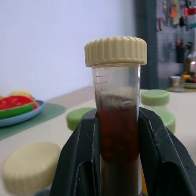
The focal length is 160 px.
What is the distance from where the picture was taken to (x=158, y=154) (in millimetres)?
59

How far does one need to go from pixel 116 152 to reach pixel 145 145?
0.016m

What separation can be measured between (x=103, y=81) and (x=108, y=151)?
1.41 inches

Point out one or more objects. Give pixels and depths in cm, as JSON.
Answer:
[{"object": "brown test tube", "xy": [116, 118], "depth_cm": 7.9}]

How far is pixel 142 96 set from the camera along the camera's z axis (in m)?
0.202

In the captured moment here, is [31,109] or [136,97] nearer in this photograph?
[136,97]

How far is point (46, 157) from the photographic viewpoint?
0.097 meters

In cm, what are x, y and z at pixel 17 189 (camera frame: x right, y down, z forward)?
(-4.4, 5.0, 8.8)

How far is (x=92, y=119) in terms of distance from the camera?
80mm

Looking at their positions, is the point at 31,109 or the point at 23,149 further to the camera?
the point at 31,109

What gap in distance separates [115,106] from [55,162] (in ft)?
0.161

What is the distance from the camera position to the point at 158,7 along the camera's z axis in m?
1.084

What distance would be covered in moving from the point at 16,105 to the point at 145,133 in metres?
0.503

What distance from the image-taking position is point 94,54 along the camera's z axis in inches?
3.04

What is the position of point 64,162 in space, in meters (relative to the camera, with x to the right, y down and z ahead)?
(-0.013, 0.024, 0.061)

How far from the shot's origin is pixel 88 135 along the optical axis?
6.9 cm

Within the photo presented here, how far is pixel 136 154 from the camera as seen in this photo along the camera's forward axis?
0.084 metres
